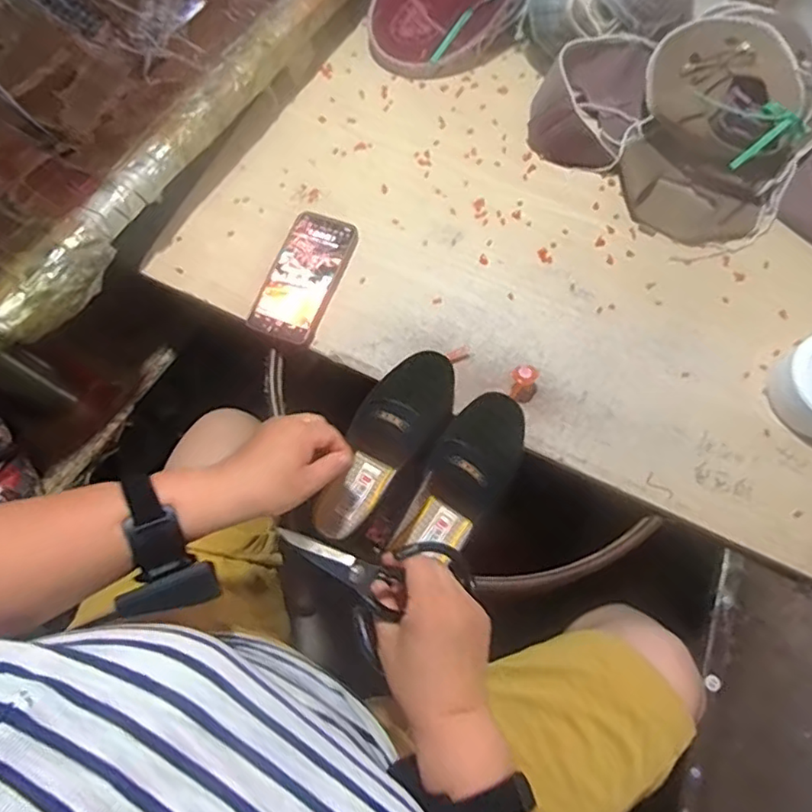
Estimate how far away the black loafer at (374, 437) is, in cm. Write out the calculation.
Opposite edges: (435, 351), (338, 542)
True size parallel to the image plane ≈ 21.8 cm
Apparent size = √((435 − 338)² + (542 − 351)²) = 214 px
Focal length ≈ 590 px
Depth = focal length × true size ÷ apparent size = 590 × 21.8 ÷ 214 = 60.1 cm
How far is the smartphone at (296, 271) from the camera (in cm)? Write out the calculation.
Opposite edges: (332, 218), (274, 339)
True size parallel to the image plane ≈ 15.7 cm
Apparent size = √((332 − 274)² + (339 − 218)²) = 134 px
Depth = focal length × true size ÷ apparent size = 590 × 15.7 ÷ 134 = 69.1 cm
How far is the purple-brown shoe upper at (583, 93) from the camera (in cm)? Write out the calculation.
Opposite edges: (590, 37), (591, 170)
True size parallel to the image plane ≈ 16.2 cm
Apparent size = √((591 − 590)² + (170 − 37)²) = 133 px
Depth = focal length × true size ÷ apparent size = 590 × 16.2 ÷ 133 = 71.9 cm
